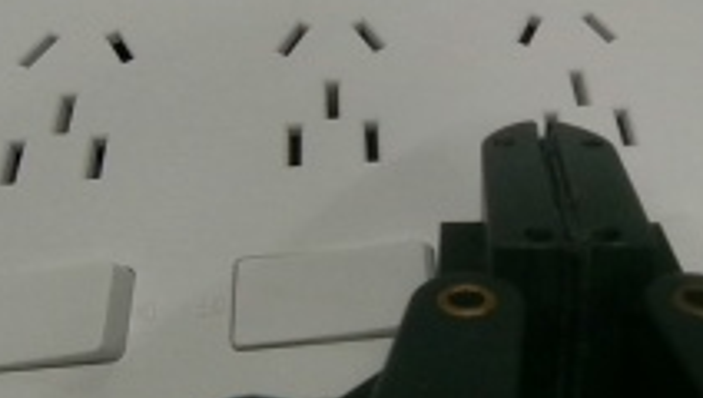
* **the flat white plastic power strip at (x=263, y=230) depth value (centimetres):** 11.4
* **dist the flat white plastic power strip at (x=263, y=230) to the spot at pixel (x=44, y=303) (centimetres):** 3.1
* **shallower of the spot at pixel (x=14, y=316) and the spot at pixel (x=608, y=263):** spot at pixel (x=608, y=263)
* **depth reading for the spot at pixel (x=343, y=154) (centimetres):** 12.0
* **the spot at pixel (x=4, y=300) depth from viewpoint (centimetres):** 11.1
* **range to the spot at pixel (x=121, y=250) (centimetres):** 11.4
